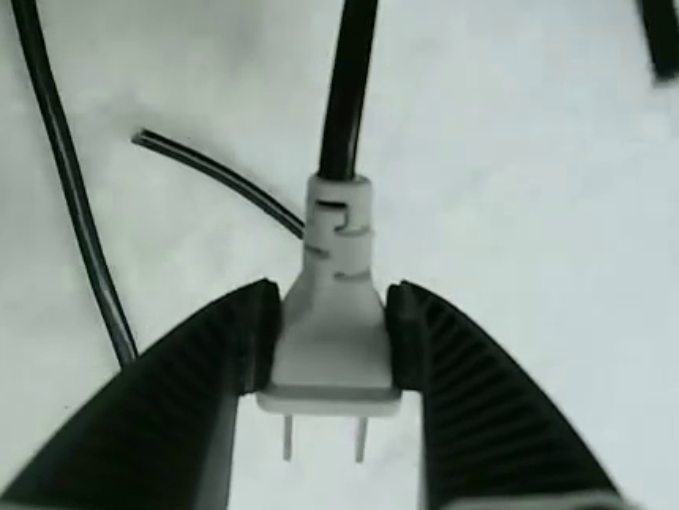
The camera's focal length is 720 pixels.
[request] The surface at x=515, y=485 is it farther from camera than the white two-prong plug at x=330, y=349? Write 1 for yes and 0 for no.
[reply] 0
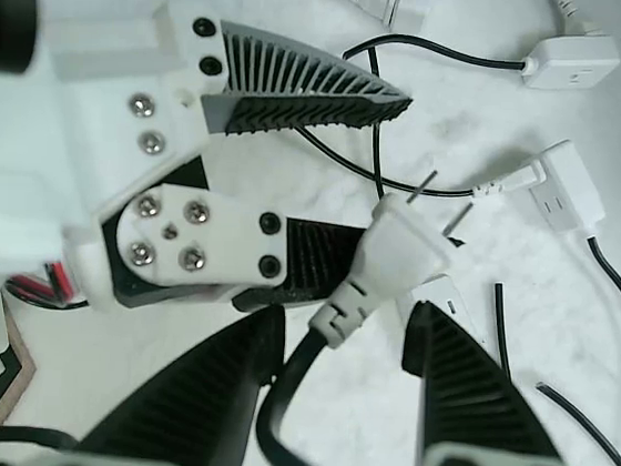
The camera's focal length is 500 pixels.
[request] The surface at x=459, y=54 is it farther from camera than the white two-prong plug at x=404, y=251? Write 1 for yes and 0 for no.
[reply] 1
